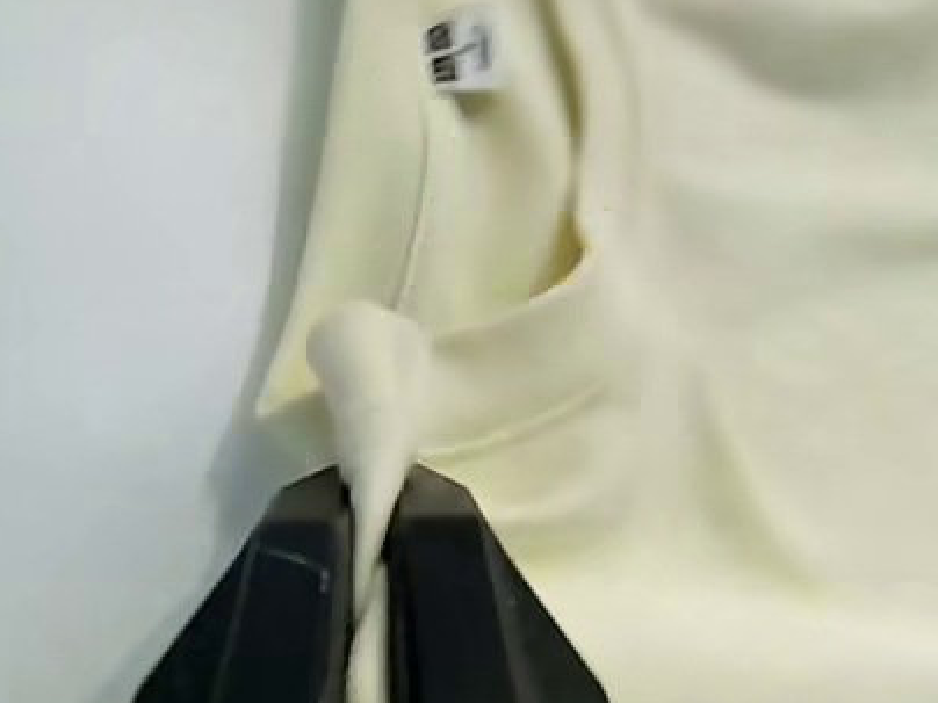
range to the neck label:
0.117 m
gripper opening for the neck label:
0.012 m
